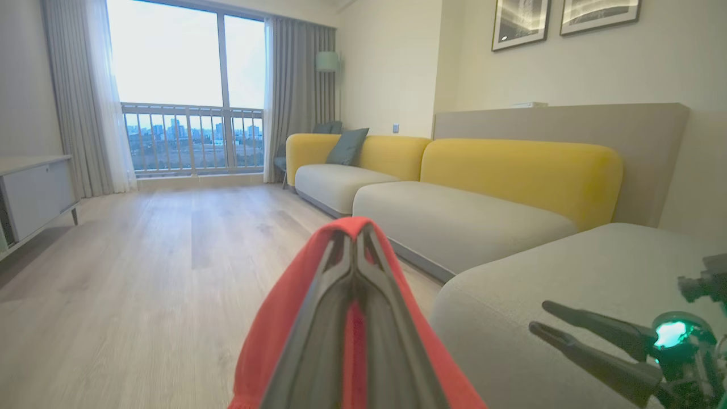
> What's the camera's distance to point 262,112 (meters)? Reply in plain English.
3.92 m, roughly.
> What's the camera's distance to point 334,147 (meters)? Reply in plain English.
3.19 m, roughly.
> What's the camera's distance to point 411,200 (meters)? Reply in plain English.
1.52 m, roughly.
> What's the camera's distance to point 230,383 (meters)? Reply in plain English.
0.78 m, roughly.
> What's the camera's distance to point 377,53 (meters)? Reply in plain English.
3.22 m, roughly.
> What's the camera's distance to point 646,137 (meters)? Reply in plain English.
1.27 m, roughly.
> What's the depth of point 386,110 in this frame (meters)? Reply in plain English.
Estimated at 3.15 m.
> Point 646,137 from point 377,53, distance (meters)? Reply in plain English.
About 2.67 m.
